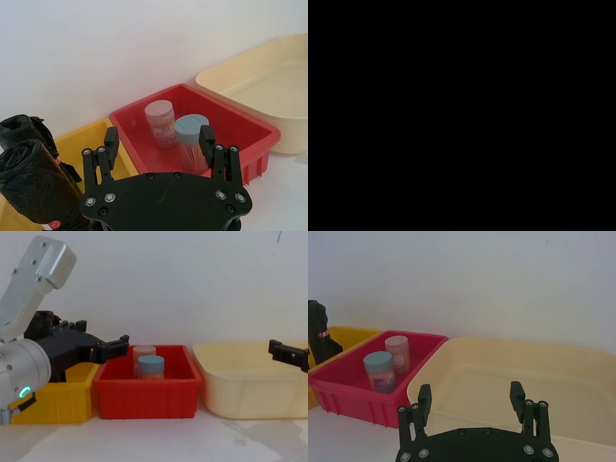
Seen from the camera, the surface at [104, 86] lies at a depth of 37.6 cm.
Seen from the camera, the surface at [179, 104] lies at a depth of 46.5 cm.
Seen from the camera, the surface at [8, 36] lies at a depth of 27.5 cm.
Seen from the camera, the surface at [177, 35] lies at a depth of 40.2 cm.
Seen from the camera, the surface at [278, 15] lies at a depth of 51.5 cm.
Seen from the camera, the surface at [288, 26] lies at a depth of 54.8 cm.
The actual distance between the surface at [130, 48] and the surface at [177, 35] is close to 11.0 cm.
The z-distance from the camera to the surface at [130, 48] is 36.7 cm.
